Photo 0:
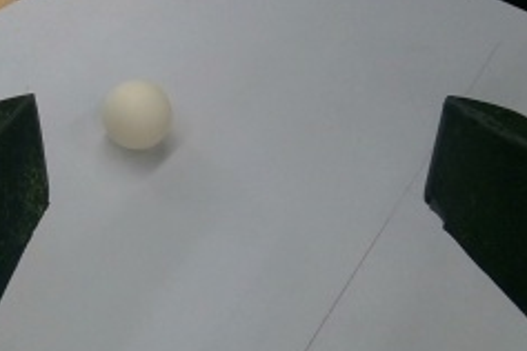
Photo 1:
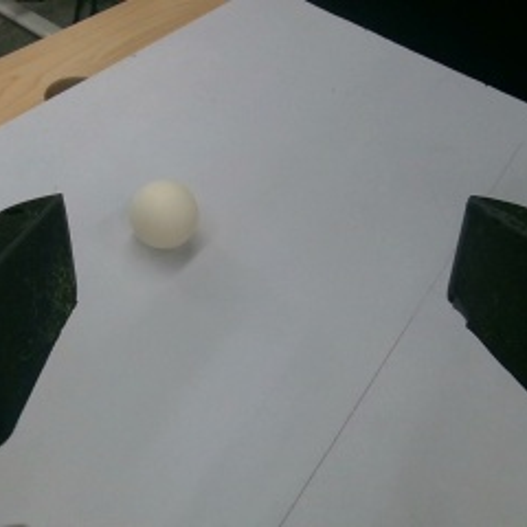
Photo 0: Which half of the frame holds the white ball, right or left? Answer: left
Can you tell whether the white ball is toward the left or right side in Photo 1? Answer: left
